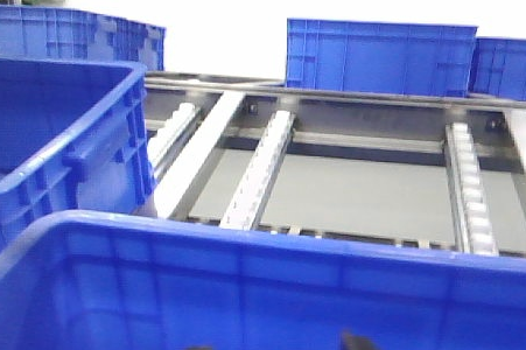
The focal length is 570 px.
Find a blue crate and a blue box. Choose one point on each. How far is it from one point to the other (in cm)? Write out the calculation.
Blue crate: pixel (331, 54), depth ~ 136.6 cm
Blue box: pixel (33, 138), depth ~ 76.1 cm
Difference across the image ~ 54.9 cm
Depth difference = 136.6 - 76.1 = 60.5 cm
Total distance = sqrt(difference across the image**2 + depth difference**2) = sqrt(54.9**2 + 60.5**2) = 81.7 cm
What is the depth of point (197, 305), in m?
0.42
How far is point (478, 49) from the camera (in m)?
1.65
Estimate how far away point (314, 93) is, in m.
1.04
